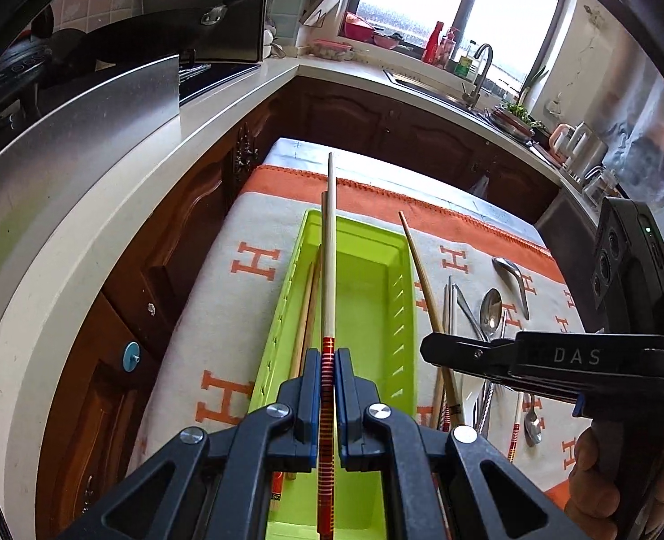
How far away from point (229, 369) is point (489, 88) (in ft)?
5.412

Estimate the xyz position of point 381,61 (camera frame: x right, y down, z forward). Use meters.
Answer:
(0.248, -1.007, 1.029)

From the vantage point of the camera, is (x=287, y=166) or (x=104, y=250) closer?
(x=104, y=250)

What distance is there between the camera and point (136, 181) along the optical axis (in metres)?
0.187

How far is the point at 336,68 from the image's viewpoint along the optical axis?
71.4 centimetres

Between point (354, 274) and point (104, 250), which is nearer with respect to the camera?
point (104, 250)

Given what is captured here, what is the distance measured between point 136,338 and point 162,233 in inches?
5.09

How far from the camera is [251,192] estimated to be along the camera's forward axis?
35.6 centimetres

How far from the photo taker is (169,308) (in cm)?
33.8

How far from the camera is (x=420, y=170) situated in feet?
2.984

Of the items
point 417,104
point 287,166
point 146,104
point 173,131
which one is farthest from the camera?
point 417,104

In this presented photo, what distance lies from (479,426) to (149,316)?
0.395 m

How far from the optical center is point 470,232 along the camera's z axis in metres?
0.431

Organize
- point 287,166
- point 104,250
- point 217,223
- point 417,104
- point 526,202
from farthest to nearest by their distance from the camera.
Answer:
point 526,202 → point 417,104 → point 217,223 → point 287,166 → point 104,250

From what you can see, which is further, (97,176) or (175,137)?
(175,137)

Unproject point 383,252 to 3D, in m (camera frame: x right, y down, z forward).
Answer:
(0.058, -0.021, 0.312)

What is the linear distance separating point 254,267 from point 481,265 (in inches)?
13.03

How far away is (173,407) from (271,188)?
0.995ft

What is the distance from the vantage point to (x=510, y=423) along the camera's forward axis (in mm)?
227

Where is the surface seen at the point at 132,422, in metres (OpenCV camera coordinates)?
(-0.245, 0.184, 0.233)

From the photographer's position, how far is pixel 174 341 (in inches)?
8.29

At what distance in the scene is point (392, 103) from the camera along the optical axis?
742 millimetres

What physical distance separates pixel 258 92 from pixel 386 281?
403 millimetres
